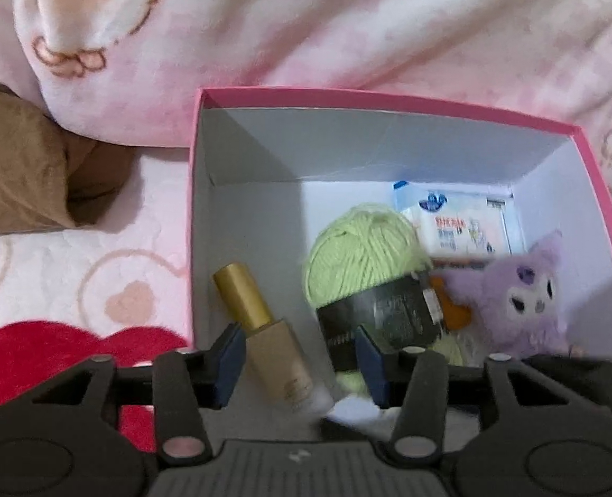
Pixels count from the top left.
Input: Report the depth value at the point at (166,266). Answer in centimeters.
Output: 26.4
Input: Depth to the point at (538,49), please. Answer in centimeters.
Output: 23.3
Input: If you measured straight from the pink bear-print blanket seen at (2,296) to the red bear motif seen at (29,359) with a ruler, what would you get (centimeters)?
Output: 5.2
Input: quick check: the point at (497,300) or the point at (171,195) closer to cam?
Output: point at (497,300)
